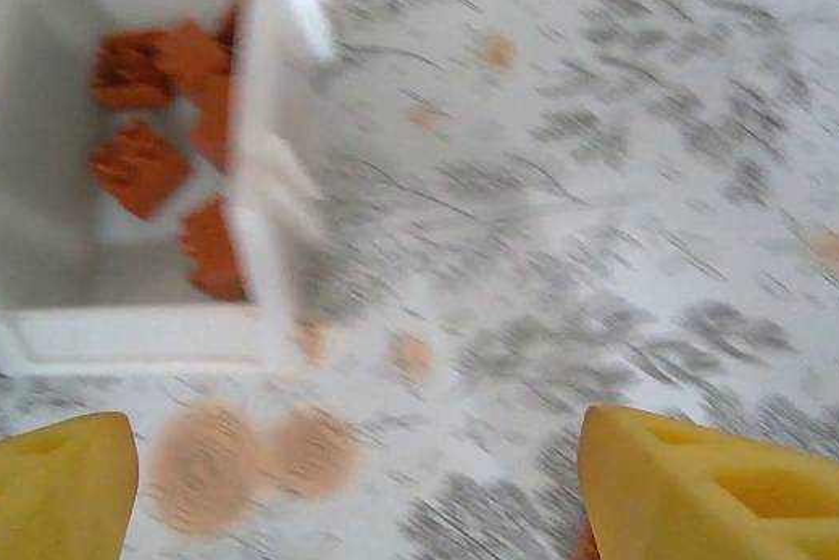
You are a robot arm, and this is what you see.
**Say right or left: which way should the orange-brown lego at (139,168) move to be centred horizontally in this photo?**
right

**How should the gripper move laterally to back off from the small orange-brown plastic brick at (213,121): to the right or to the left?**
right

